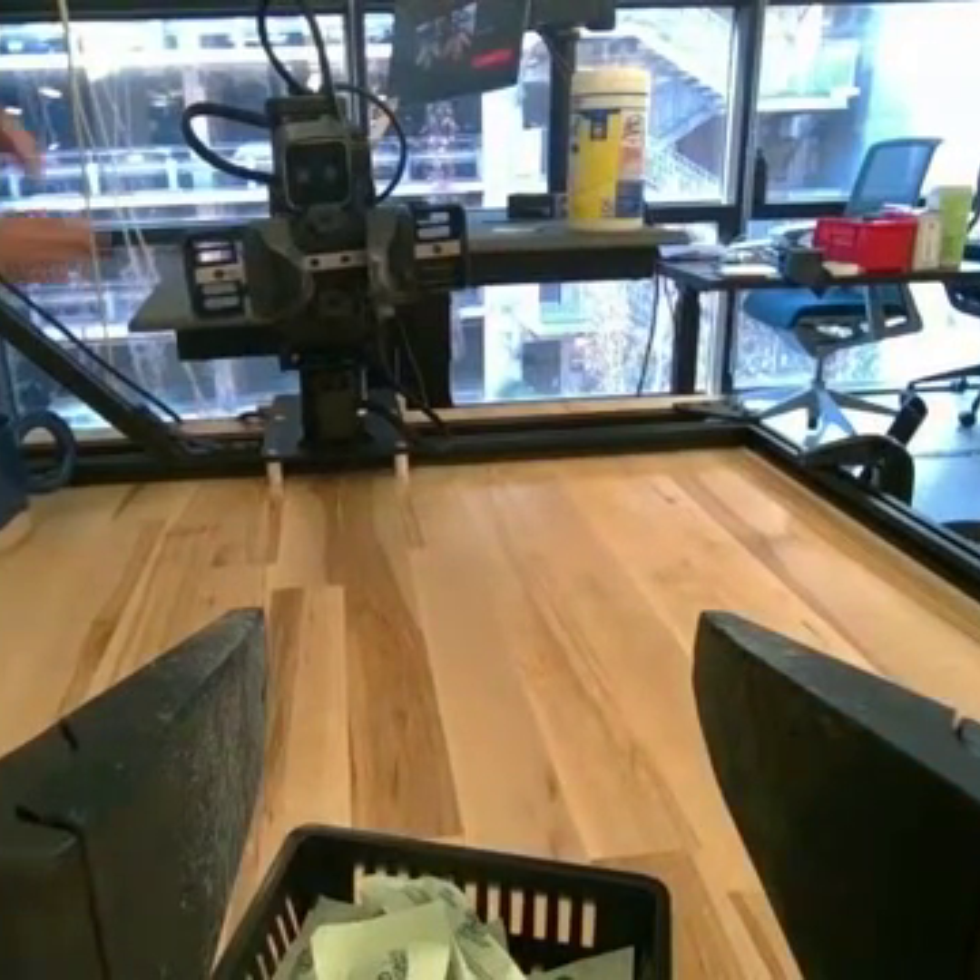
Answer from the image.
### Move the end effector until it points at the black gridded bin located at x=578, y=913 — how far in each direction, sideways and vertical? A rough figure will do.
Move the gripper 37 mm to the right and 147 mm down.

### From the fingertips, how far forward (along the gripper axis) is the black gridded bin? A rough figure will do.
The black gridded bin is 99 mm ahead.

